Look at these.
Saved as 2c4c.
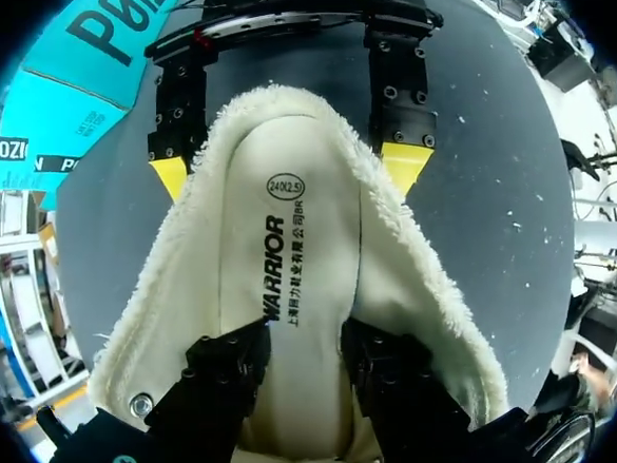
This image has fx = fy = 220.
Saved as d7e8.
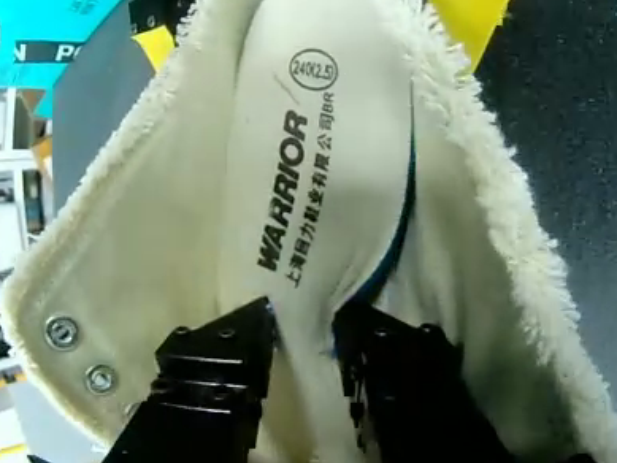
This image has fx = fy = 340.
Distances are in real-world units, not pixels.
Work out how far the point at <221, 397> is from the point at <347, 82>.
approx. 83mm
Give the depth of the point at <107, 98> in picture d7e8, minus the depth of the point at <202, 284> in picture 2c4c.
130mm
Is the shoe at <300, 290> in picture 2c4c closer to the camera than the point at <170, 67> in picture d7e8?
no
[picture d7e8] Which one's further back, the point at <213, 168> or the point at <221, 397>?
the point at <213, 168>
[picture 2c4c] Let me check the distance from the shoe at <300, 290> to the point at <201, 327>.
approx. 47mm
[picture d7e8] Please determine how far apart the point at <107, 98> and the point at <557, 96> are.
approx. 280mm
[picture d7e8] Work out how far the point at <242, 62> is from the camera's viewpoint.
approx. 88mm
